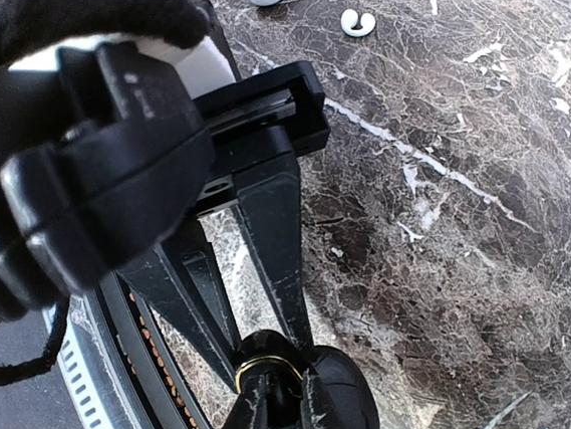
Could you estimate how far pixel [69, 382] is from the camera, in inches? around 9.5 in
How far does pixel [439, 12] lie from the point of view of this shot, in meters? around 0.231 m
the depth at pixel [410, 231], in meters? around 0.197 m
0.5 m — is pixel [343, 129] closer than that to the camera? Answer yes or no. yes
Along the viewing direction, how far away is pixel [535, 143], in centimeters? around 18.3 cm
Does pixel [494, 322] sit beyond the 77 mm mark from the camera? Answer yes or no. yes
